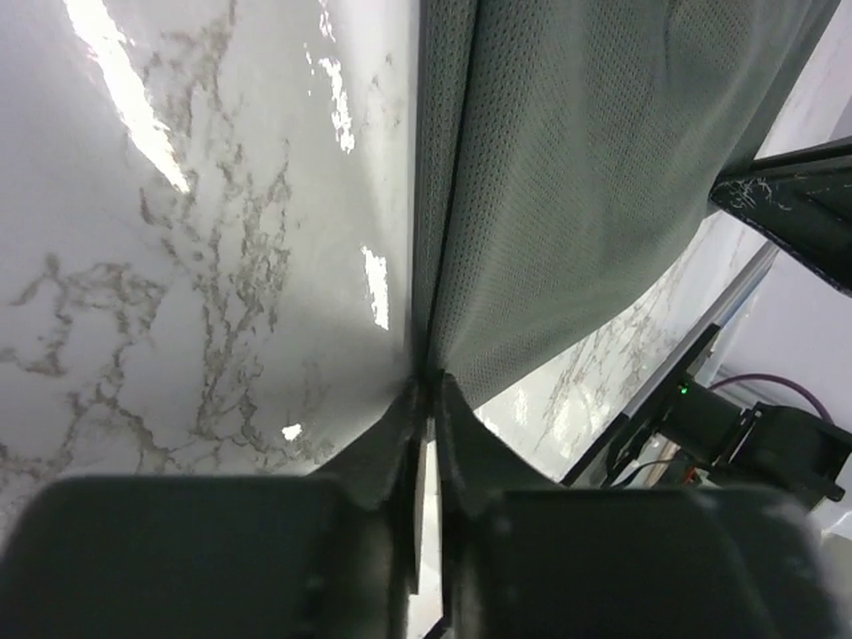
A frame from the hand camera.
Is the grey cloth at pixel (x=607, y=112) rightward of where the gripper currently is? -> yes
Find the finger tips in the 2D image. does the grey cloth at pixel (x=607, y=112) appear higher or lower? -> higher
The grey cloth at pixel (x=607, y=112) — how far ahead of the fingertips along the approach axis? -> around 0.06 m
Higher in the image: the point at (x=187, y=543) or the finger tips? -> the finger tips
